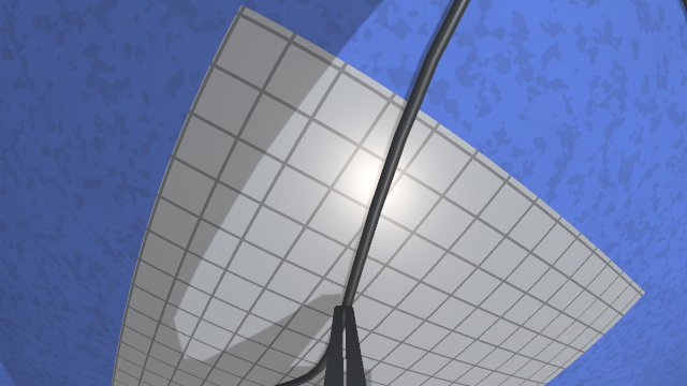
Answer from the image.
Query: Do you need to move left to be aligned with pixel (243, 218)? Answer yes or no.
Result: yes
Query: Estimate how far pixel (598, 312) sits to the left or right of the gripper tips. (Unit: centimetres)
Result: right 15 centimetres
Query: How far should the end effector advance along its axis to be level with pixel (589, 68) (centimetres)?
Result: roughly 2 centimetres
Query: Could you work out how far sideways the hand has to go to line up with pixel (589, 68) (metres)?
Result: right 0.09 metres
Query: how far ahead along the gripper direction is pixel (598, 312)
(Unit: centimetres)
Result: roughly 1 centimetre
